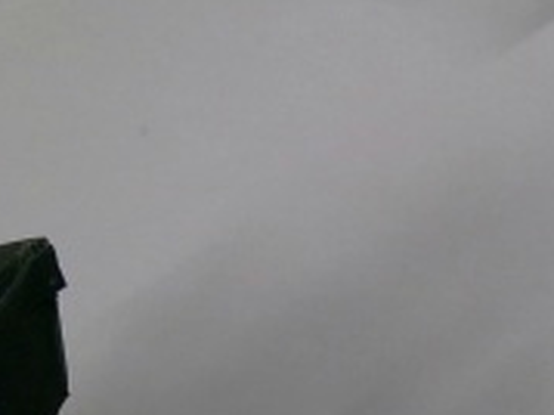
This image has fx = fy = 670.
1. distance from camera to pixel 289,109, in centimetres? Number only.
17.6
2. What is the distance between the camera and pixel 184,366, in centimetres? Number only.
14.3
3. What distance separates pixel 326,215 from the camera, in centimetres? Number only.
15.7
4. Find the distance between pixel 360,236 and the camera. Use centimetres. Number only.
15.2
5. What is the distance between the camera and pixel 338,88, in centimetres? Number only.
17.7
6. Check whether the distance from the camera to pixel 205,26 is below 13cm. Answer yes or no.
no
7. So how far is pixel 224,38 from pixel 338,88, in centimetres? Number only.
3.9
